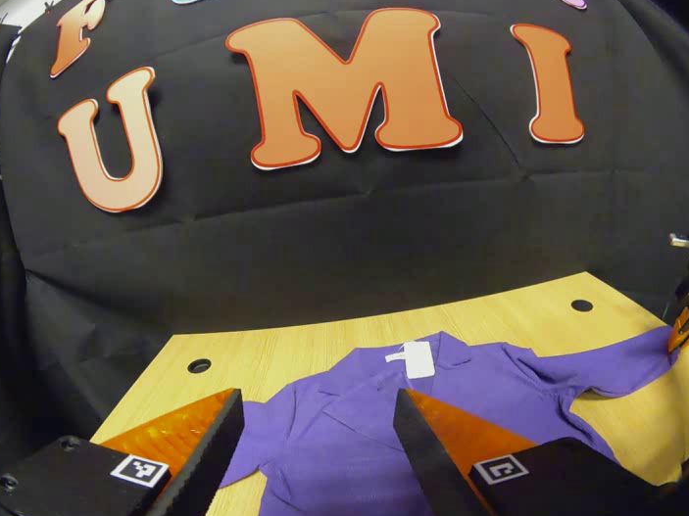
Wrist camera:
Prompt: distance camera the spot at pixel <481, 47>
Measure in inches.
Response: 16.4

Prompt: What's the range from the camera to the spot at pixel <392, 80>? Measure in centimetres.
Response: 45.7

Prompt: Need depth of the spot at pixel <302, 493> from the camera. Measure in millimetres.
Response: 285

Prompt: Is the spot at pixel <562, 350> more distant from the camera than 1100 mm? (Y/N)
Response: N

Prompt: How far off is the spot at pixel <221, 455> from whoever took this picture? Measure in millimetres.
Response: 98

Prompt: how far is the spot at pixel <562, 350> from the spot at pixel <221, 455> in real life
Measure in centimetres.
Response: 61.5

